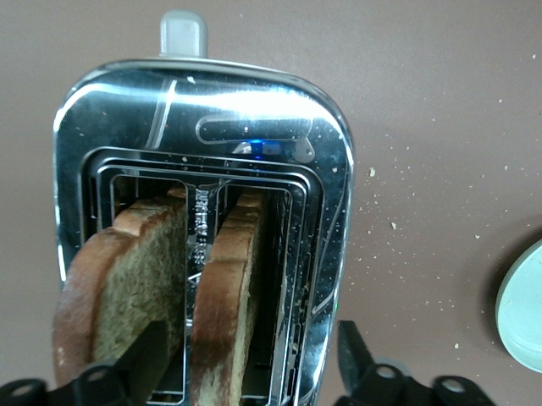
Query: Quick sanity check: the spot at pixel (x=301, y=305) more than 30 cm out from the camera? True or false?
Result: False.
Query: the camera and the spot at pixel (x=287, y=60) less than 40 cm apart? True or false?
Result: True.
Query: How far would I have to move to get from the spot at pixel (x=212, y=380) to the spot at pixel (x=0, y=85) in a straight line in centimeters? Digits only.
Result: 35.0
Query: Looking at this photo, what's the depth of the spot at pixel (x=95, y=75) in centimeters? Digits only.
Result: 14.6
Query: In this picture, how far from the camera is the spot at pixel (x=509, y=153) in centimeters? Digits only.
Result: 34.1
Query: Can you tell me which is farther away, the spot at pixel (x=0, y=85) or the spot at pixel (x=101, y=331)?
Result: spot at pixel (x=0, y=85)
